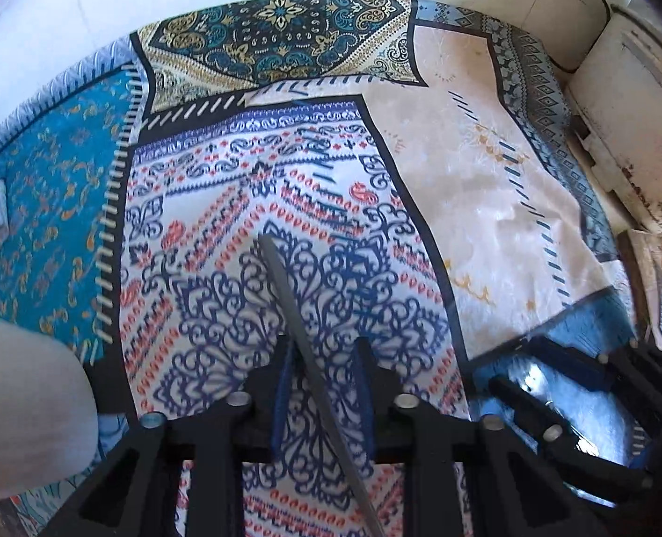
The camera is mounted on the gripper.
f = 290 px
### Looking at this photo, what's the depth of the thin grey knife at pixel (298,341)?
12.6 centimeters

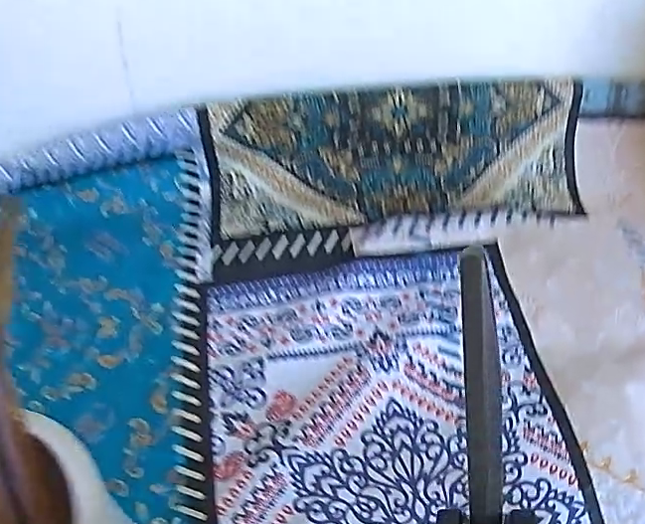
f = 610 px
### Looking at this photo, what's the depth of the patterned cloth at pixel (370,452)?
27.3 centimeters

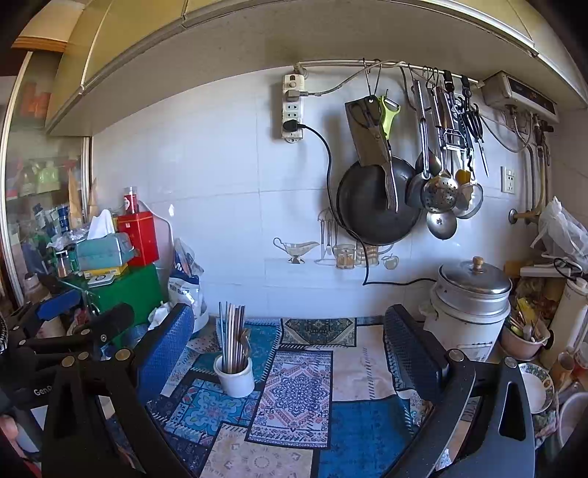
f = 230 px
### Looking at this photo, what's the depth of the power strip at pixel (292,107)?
52.7 centimeters

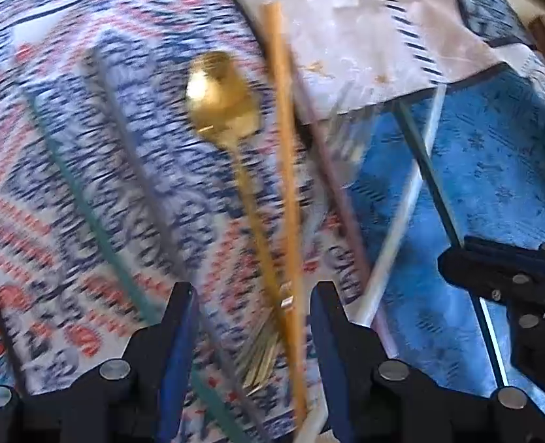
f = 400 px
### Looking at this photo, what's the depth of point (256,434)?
16.1 centimeters

